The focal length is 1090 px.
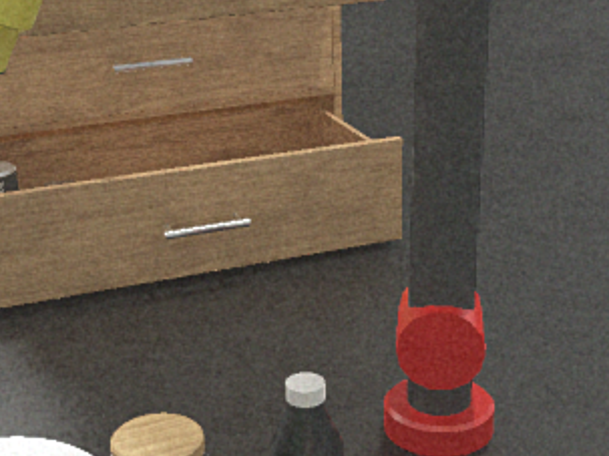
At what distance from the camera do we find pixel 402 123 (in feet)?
6.875

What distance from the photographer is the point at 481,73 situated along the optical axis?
3.072 ft

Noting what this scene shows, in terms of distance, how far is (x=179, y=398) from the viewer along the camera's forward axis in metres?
1.157

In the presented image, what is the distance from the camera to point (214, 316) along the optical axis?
52.71 inches

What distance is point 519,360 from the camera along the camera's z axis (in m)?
1.218
